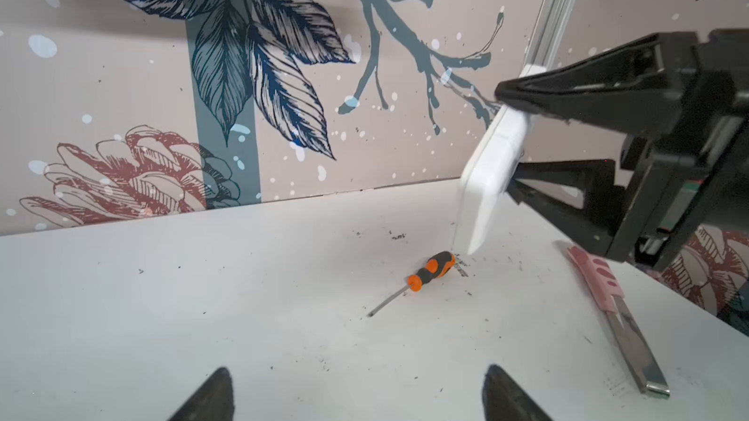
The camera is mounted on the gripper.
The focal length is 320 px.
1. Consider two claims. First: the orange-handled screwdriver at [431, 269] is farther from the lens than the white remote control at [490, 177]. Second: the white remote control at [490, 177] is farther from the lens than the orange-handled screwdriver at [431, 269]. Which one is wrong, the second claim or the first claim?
The second claim.
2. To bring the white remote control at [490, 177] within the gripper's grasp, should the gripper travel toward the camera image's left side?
No.
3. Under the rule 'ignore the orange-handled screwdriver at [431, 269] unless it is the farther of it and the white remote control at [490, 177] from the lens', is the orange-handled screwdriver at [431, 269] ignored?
No.
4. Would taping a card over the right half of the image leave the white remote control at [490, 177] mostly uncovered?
No.
